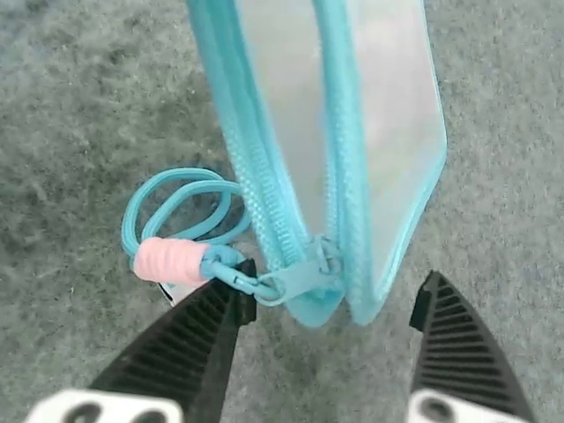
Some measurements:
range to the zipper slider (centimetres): 11.9
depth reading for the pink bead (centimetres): 12.0
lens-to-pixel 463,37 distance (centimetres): 30.5
